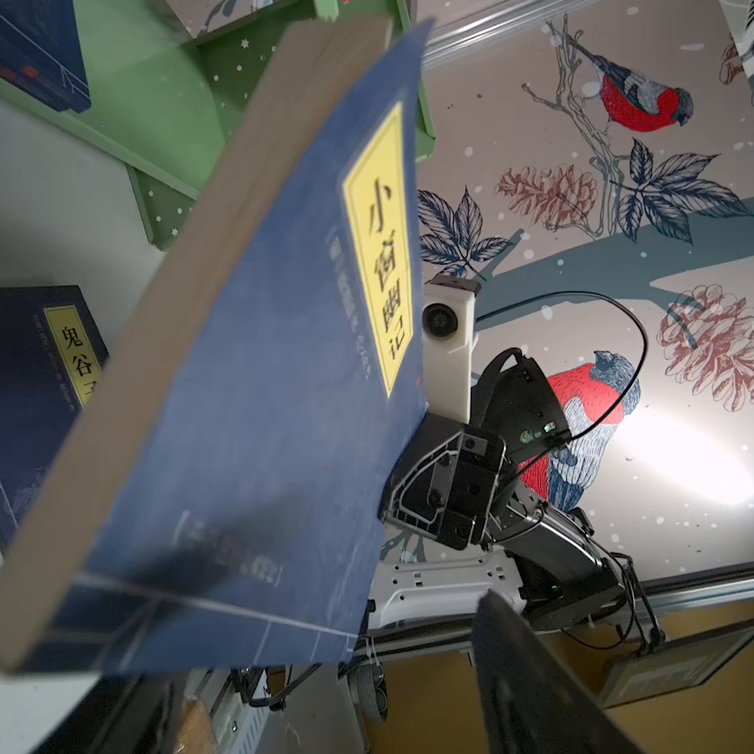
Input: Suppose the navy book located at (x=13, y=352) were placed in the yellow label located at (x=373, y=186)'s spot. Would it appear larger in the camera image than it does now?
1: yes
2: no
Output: 1
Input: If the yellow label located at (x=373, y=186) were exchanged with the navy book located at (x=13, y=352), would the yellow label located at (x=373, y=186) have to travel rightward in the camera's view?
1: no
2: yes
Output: 1
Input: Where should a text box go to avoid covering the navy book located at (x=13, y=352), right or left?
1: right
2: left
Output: 1
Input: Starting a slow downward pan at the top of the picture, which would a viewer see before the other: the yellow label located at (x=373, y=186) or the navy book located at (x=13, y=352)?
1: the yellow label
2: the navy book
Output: 1
